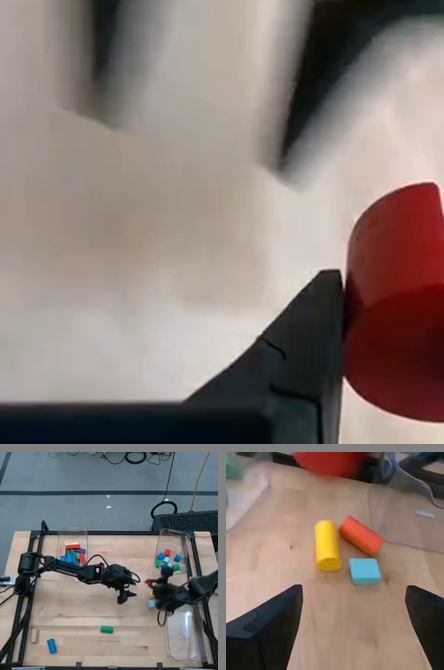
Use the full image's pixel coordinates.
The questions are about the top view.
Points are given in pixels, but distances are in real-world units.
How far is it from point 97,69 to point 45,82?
0.149m

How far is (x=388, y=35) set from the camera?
0.164 meters

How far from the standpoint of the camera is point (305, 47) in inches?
7.25

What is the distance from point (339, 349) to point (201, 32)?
0.898 feet

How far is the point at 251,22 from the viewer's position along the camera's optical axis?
1.116ft

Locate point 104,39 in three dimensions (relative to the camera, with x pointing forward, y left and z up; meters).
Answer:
(0.133, 0.027, 0.043)

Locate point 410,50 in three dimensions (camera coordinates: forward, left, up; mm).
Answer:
(402, -146, 135)

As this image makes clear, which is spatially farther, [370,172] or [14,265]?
[370,172]

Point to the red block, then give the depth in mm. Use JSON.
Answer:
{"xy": [401, 303], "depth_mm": 84}

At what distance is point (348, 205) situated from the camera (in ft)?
1.059

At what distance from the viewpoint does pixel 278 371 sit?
6.6cm

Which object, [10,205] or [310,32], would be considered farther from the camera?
[10,205]

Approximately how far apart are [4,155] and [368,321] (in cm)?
20.7

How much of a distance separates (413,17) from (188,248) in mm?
155

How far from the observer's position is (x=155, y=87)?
0.295 meters

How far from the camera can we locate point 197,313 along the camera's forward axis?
26.3 cm

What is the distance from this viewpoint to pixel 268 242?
0.291m

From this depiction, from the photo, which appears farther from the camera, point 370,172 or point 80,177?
point 370,172
